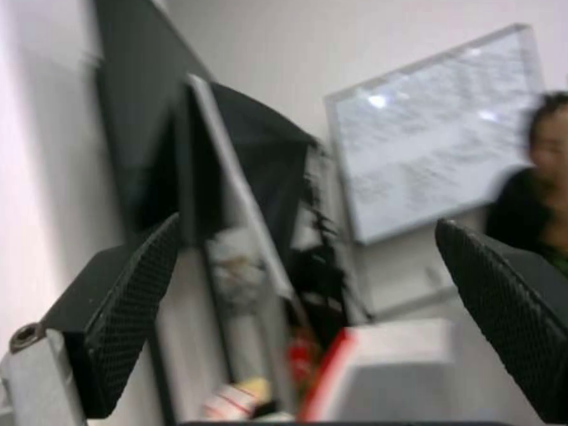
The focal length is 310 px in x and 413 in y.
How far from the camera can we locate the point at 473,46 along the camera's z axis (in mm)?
2224

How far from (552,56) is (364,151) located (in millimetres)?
1448

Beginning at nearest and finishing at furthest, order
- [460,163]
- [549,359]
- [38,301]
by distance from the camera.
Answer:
[549,359] → [38,301] → [460,163]

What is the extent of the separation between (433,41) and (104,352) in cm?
270.2

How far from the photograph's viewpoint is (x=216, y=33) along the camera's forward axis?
2.428 meters

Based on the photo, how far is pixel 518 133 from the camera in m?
2.229

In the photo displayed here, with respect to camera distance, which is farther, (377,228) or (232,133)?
(377,228)

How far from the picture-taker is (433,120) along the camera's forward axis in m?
2.261

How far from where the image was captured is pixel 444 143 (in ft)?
7.424

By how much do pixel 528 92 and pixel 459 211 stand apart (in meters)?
0.796

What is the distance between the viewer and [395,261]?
2.510 metres

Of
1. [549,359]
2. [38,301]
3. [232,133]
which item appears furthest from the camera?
[232,133]

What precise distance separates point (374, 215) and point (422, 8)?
1.227 metres

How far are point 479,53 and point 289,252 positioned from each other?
79.07 inches

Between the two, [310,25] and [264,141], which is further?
[310,25]

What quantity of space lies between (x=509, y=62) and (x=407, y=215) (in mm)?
1096

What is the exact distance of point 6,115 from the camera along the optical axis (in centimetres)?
64.2

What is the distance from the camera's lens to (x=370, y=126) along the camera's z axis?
2297 mm

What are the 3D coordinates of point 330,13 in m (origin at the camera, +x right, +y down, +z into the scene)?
(0.360, -1.150, 2.346)

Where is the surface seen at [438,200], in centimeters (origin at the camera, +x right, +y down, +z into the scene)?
(115.9, -7.0, 229.3)

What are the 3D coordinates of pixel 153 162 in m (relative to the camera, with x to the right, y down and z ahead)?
(-0.352, -0.103, 0.824)

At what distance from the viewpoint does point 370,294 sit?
254.1cm
